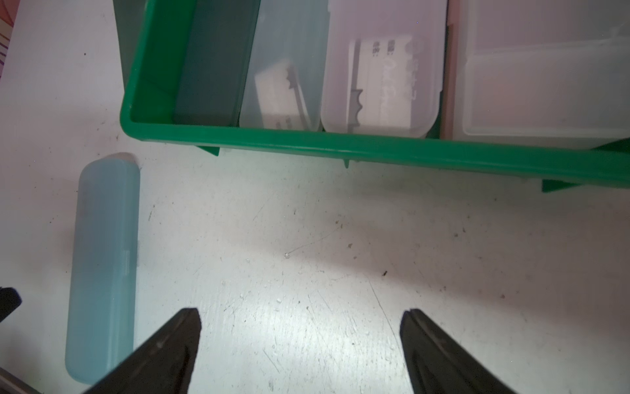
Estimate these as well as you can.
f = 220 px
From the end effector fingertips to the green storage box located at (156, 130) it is seventeen centimetres.
